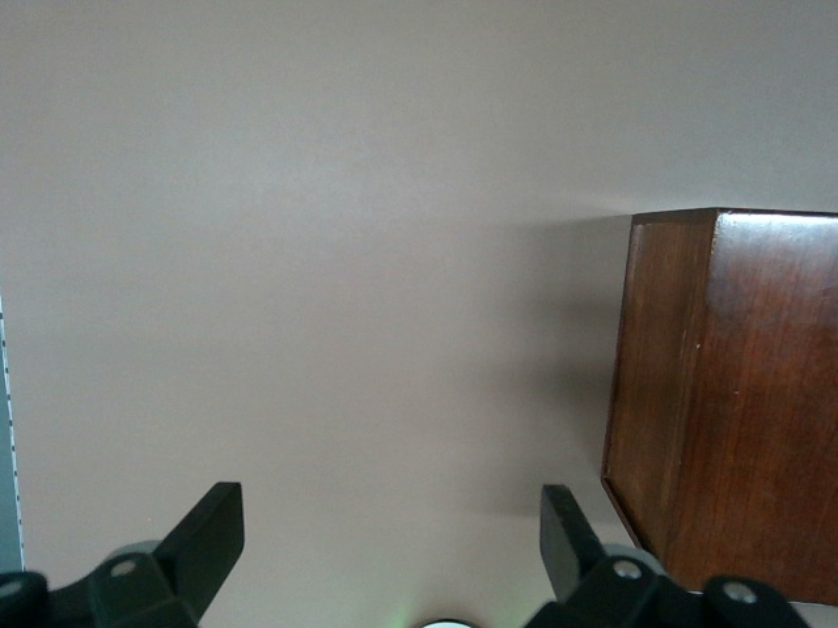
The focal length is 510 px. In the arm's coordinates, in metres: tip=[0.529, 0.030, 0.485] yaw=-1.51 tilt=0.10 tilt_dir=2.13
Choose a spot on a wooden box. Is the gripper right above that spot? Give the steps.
Wooden box: pixel (720, 463)
Where the gripper would land: (448, 316)
Error right in the picture: about 0.242 m
Error up in the picture: about -0.104 m
Picture right, in the arm's axes = (cos(yaw), sin(yaw)) = (cos(-1.51), sin(-1.51)) = (0.061, -0.998)
Picture up, in the arm's axes = (-sin(yaw), cos(yaw)) = (0.998, 0.061)
Move = error right * picture right + error up * picture up = 0.242 * (0.061, -0.998) + (-0.104) * (0.998, 0.061) = (-0.089, -0.248) m
Goal = tip + move = (0.529, 0.030) + (-0.089, -0.248) = (0.440, -0.218) m
Length of the move = sqrt((-0.089)^2 + (-0.248)^2) = 0.263 m
Lined up (within 0.02 m)? 0.263 >= 0.02, so no
